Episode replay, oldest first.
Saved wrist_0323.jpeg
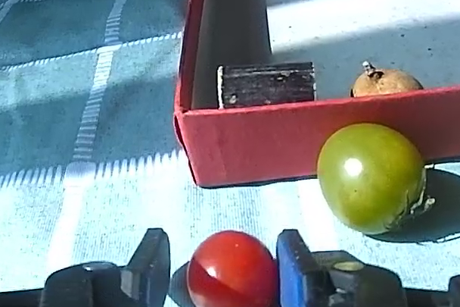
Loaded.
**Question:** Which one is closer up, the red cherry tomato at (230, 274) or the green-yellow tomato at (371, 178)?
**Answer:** The red cherry tomato.

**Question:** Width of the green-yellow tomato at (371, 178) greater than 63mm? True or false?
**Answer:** False.

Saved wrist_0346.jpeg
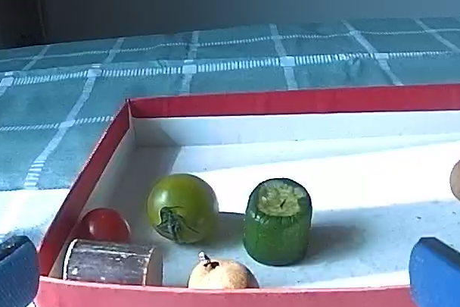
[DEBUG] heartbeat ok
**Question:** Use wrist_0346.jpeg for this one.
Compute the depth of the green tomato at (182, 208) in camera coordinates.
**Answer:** Approximately 264mm.

